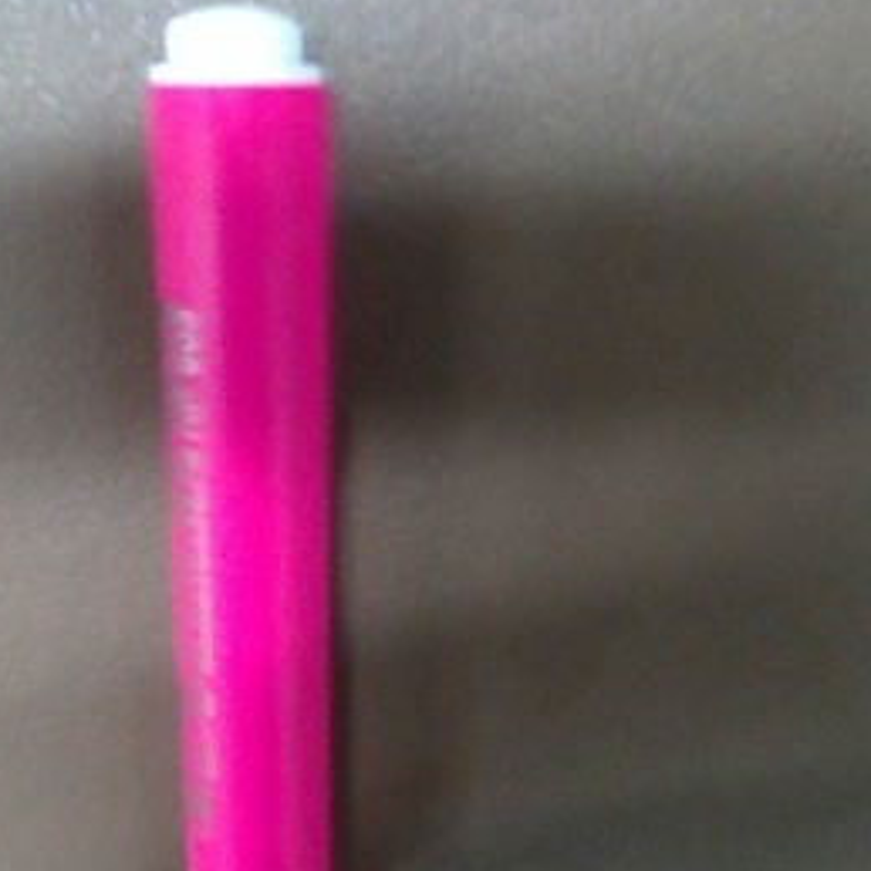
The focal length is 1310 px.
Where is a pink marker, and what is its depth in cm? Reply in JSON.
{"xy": [241, 140], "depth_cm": 10.3}
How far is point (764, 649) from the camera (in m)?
0.140
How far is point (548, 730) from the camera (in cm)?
14.3
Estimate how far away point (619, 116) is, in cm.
12.1
